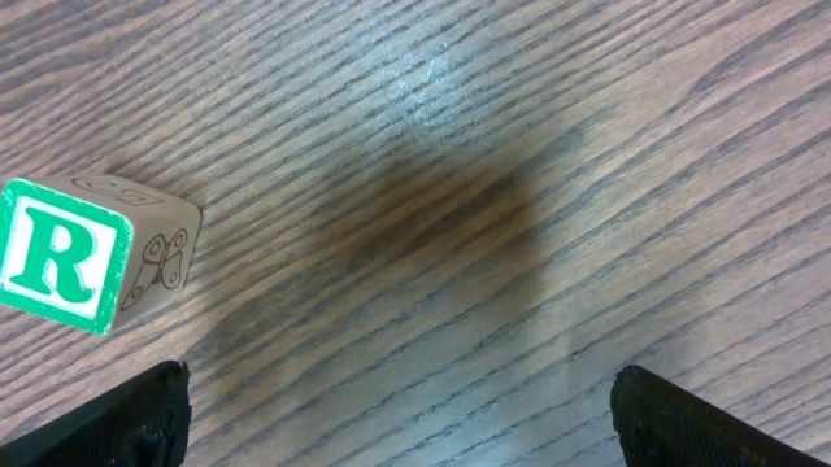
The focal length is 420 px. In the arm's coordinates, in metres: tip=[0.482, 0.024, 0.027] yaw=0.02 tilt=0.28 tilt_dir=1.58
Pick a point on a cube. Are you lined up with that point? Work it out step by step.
Cube: at (99, 232)
Going straight down, the gripper lands at: (411, 333)
Offset right in the image: about -0.069 m
Offset up in the image: about 0.034 m
Image right, in the arm's axes = (cos(yaw), sin(yaw)) = (cos(0.02), sin(0.02)) = (1.000, 0.020)
Image up, in the arm's axes = (-sin(yaw), cos(yaw)) = (-0.020, 1.000)
Move = offset right * image right + offset up * image up = -0.069 * (1.000, 0.020) + 0.034 * (-0.020, 1.000) = (-0.070, 0.033) m
Goal = tip + move = (0.482, 0.024) + (-0.070, 0.033) = (0.412, 0.057) m
Distance to move = sqrt((-0.070)^2 + 0.033^2) = 0.077 m
Lined up (within 0.02 m)? 0.077 >= 0.02, so no
